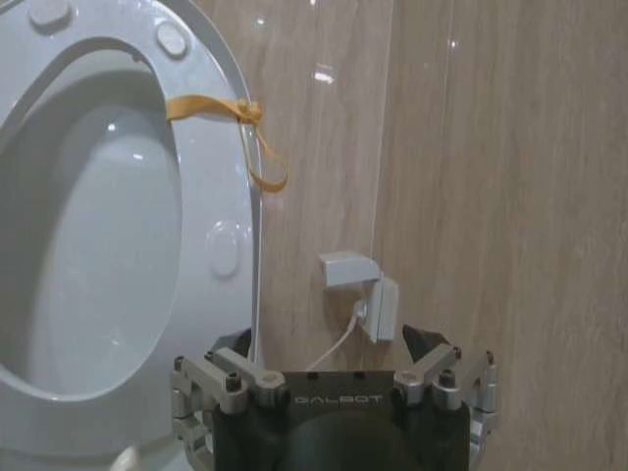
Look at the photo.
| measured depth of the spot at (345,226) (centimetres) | 73.9 |
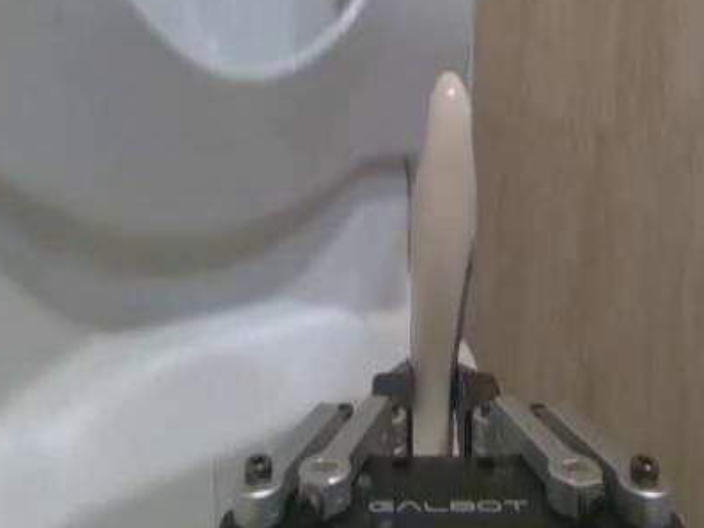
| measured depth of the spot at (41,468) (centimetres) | 26.4 |
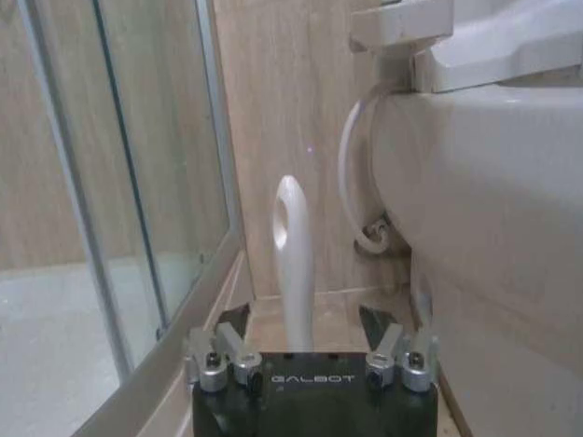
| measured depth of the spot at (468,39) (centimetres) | 33.8 |
